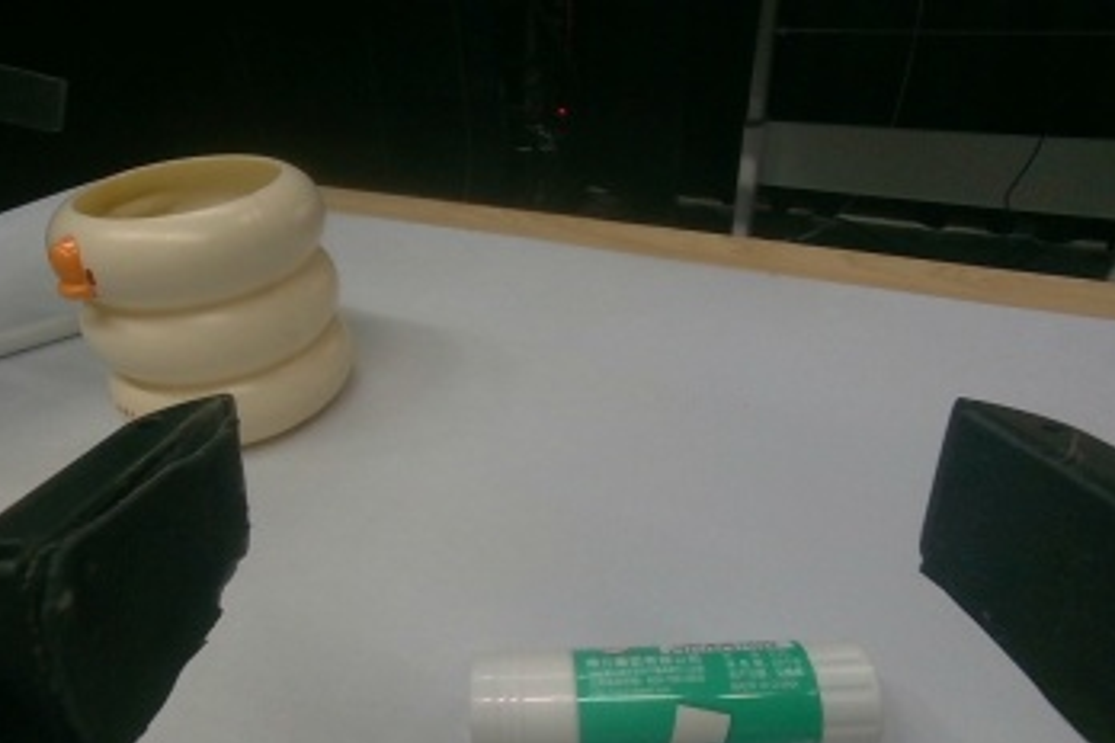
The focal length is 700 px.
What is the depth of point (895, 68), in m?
1.490
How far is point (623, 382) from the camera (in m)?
0.314
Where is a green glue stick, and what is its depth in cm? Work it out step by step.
Position in the image: (693, 699)
Opposite edges: (474, 711), (880, 691)
Size in pixels = √((880 − 474)² + (711 − 691)²) = 406 px
Real size ≈ 9.6 cm
Depth = focal length × real size ÷ size in pixels = 700 × 9.6 ÷ 406 = 16.6 cm
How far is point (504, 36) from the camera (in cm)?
170.7
